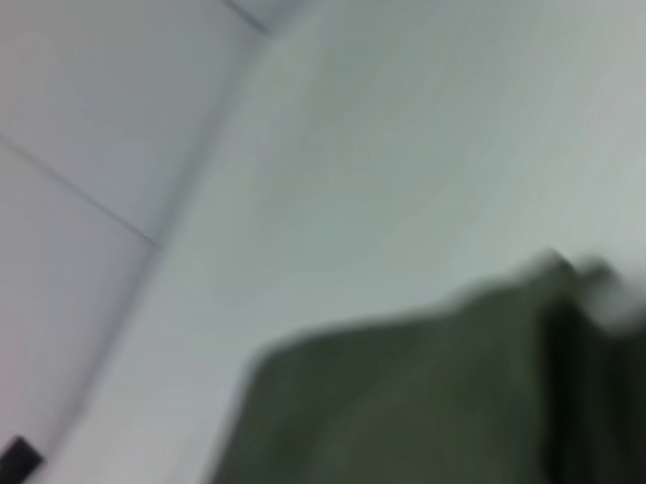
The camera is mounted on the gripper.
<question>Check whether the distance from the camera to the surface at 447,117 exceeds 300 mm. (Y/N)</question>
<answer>Y</answer>
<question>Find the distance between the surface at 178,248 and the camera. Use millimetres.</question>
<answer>1023</answer>
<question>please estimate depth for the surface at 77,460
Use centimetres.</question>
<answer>87.6</answer>
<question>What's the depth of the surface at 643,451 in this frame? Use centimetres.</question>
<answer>31.6</answer>
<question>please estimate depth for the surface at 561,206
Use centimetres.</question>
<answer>44.5</answer>
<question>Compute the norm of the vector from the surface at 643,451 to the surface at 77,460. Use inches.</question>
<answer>26.4</answer>
